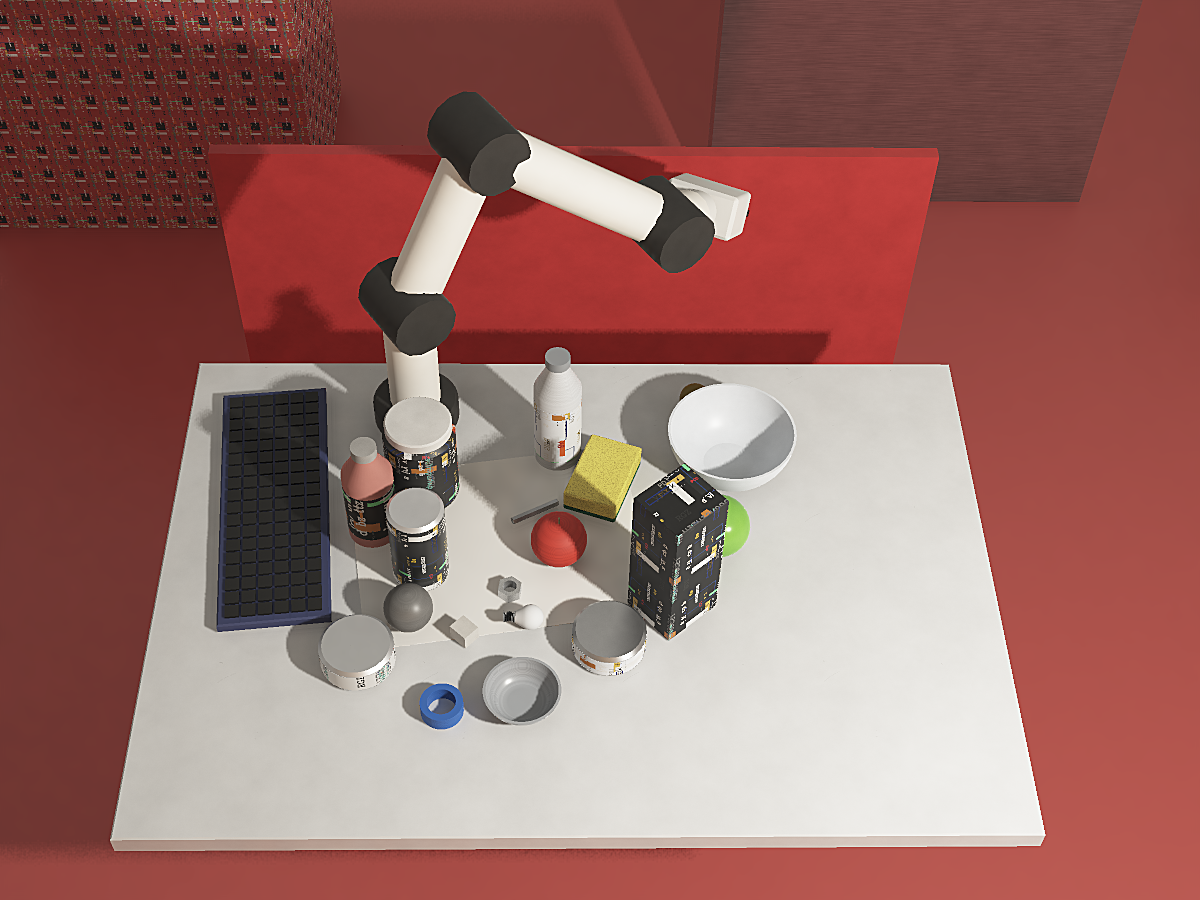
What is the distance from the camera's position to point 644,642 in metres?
1.890

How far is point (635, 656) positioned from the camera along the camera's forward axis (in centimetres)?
188.3

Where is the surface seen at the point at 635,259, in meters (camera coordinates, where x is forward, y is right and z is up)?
(2.463, 0.052, 0.280)

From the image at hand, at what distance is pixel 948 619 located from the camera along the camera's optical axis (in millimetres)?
1958

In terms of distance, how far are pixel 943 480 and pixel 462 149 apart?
73.1 centimetres

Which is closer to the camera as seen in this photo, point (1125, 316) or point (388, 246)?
point (388, 246)

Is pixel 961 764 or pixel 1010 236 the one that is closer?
pixel 961 764

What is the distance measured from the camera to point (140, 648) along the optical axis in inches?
111.87

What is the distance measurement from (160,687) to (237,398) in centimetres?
42.1

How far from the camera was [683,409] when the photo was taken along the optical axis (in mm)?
2093

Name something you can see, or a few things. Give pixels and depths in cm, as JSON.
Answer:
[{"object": "sponge", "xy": [602, 478], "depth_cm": 204.4}]

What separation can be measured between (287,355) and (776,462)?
897 millimetres

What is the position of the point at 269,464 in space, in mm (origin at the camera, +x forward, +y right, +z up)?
(2066, -407, -18)

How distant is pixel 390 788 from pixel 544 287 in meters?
0.939

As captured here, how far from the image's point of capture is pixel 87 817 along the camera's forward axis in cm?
263.7

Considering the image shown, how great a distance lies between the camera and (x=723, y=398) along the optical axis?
6.942 ft

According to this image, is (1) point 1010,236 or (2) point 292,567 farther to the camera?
(1) point 1010,236

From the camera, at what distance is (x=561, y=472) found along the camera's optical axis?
2088 millimetres
